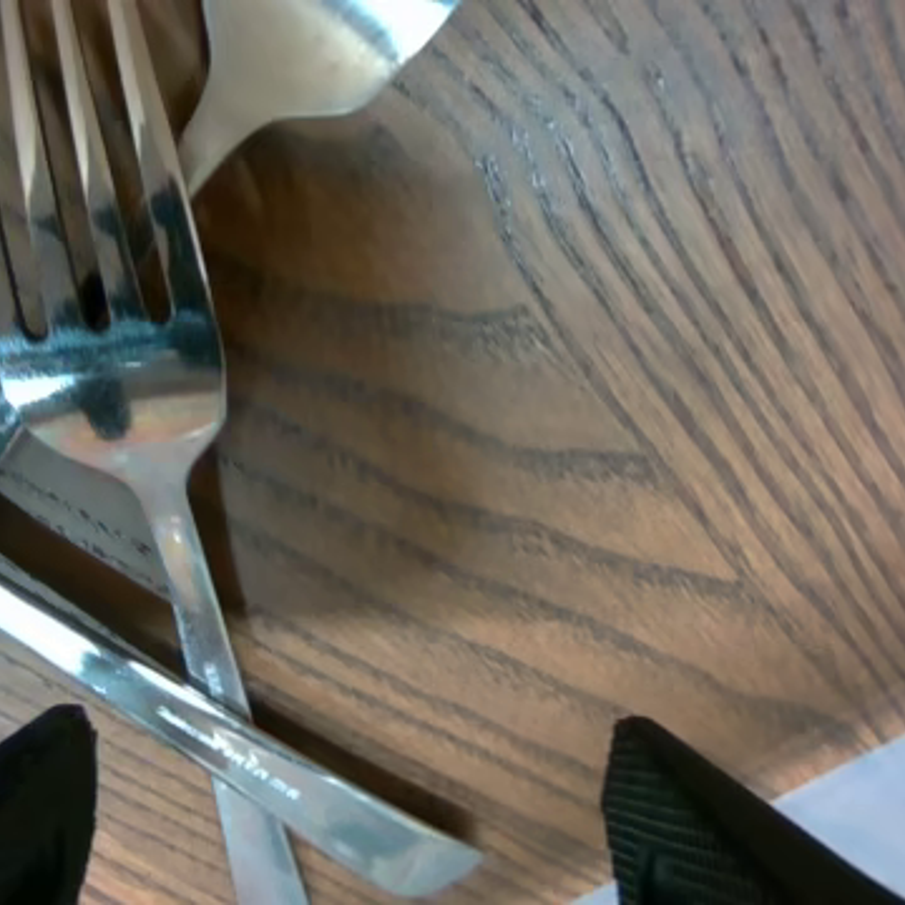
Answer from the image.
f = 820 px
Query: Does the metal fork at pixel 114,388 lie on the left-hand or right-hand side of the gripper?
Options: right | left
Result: left
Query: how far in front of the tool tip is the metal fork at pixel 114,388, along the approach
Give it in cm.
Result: 1.9 cm
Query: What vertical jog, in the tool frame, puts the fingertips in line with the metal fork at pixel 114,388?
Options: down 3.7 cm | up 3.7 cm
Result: up 3.7 cm
